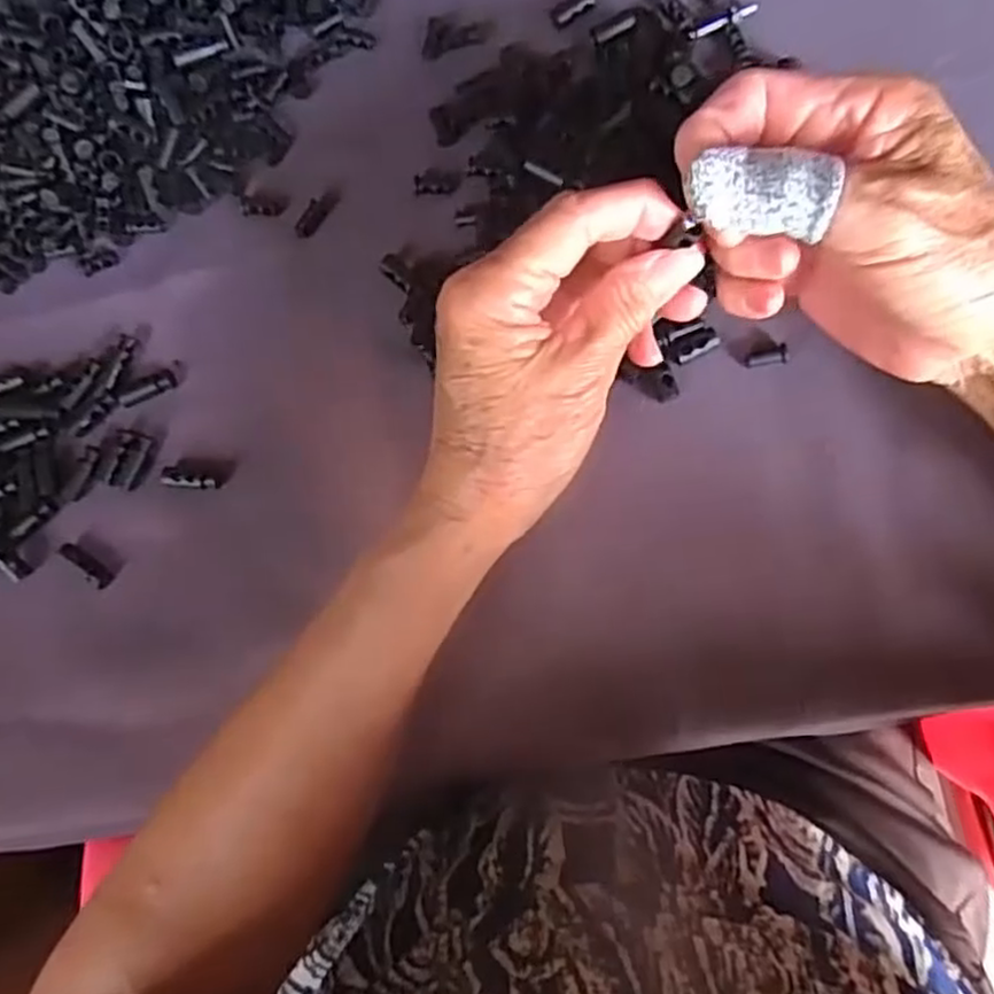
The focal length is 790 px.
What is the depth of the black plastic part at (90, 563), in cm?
34.0
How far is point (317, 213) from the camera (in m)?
0.339
